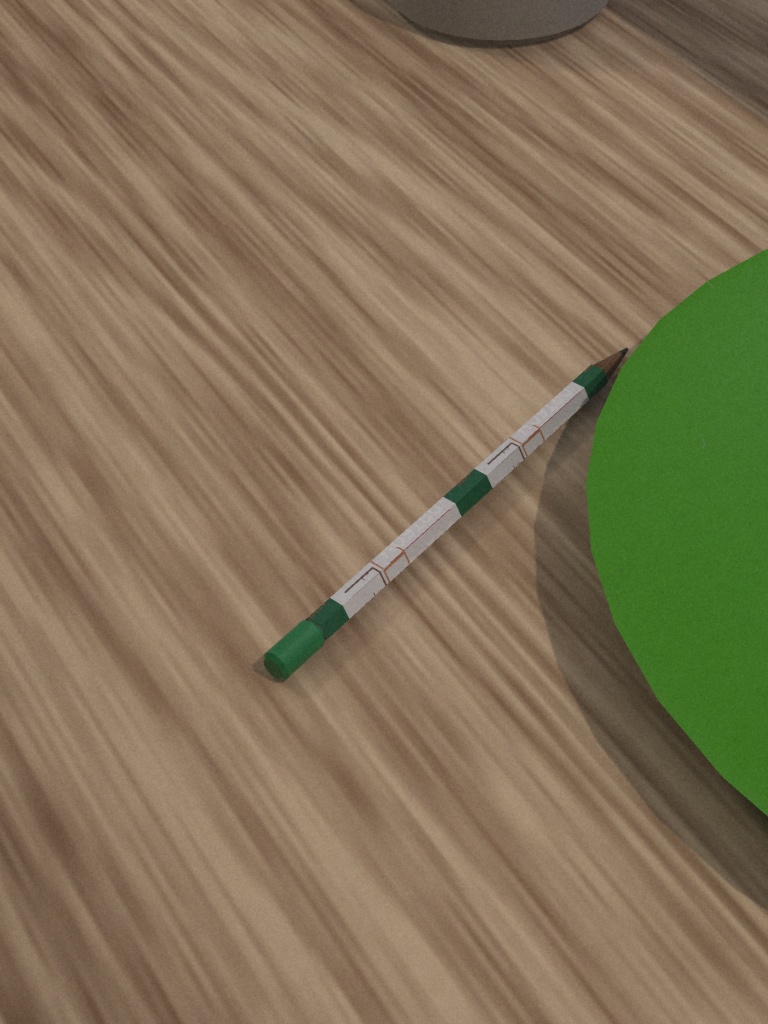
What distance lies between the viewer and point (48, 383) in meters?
0.424

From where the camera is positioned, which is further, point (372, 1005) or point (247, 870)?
point (247, 870)

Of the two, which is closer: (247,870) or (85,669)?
(247,870)

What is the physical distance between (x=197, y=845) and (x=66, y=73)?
0.981 ft

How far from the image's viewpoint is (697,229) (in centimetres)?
46.8

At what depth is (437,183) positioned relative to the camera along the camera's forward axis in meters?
0.486

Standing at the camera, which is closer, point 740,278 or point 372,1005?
point 372,1005

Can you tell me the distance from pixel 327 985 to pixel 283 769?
0.049 m

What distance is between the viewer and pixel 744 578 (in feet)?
1.182

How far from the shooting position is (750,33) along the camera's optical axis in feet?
1.788

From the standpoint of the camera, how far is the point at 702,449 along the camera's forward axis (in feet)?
1.262

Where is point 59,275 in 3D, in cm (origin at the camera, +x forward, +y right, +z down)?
(45.6, -8.9, -6.5)

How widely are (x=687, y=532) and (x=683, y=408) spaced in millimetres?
39

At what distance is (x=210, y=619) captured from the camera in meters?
0.367

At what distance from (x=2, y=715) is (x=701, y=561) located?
0.501ft

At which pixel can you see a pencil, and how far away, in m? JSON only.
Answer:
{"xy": [434, 522], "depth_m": 0.377}

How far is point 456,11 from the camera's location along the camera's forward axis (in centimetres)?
53.2

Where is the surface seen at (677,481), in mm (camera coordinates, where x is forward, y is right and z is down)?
(375, 66, -7)
